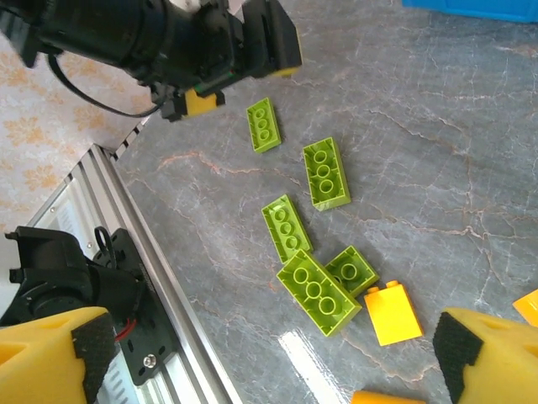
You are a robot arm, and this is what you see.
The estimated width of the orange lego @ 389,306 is 3.1 cm.
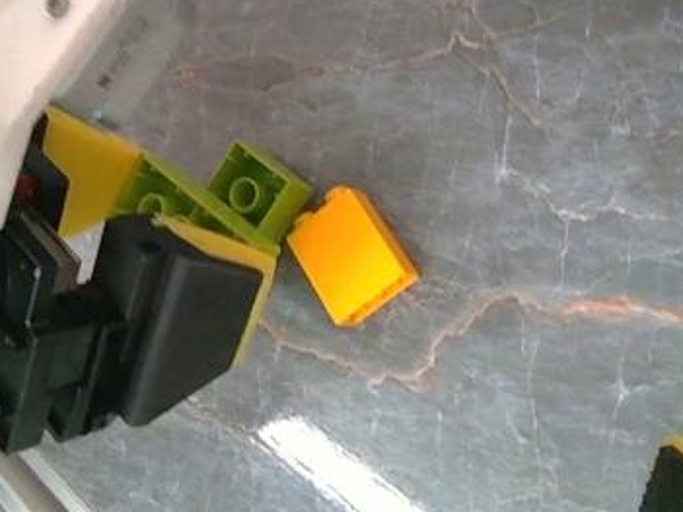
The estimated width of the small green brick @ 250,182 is 2.5 cm.
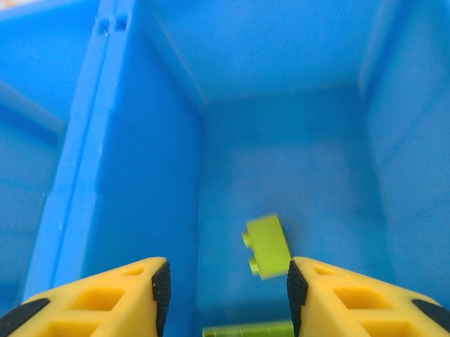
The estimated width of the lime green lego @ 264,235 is 1.9 cm.
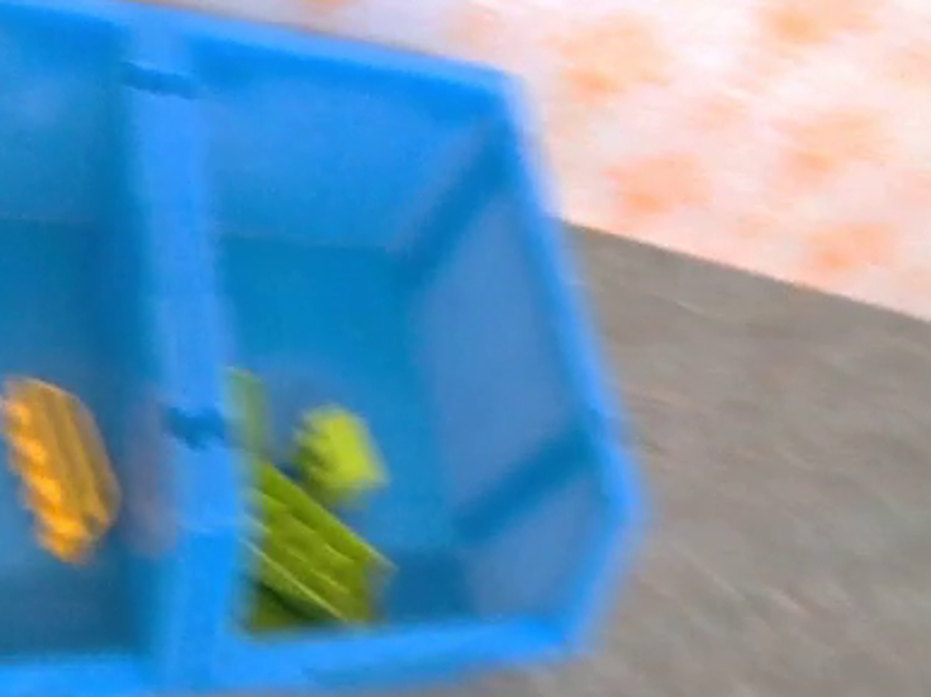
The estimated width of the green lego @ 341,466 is 3.1 cm.
